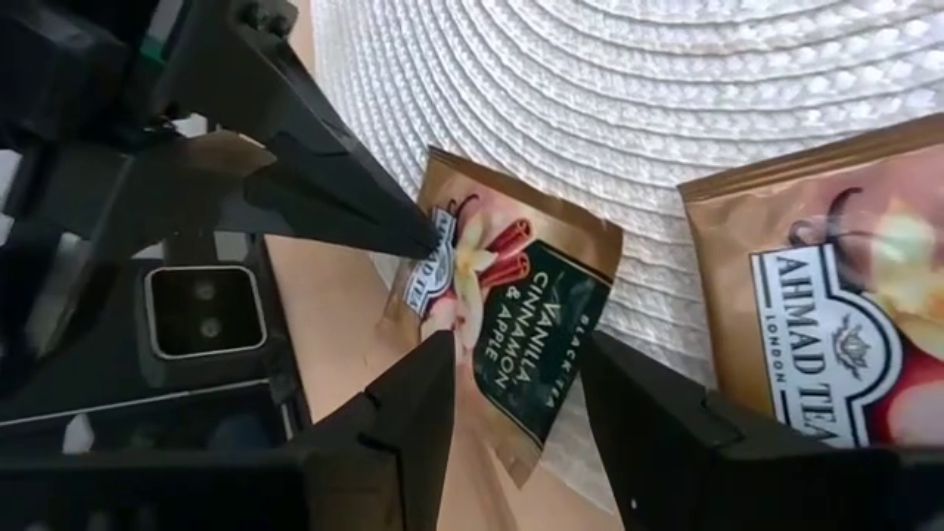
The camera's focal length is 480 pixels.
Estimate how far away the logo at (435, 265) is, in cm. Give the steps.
Physical span ~ 3.1 cm
Endpoints: (417, 315), (453, 216)
Span in the image = sqrt((453 - 417)**2 + (315 - 216)**2) = 105 px
Distance = focal length * physical span / span in the image = 480 * 3.1 / 105 = 14.2 cm
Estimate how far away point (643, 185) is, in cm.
9.7
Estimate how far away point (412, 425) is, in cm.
6.5
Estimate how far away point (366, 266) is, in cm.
16.5
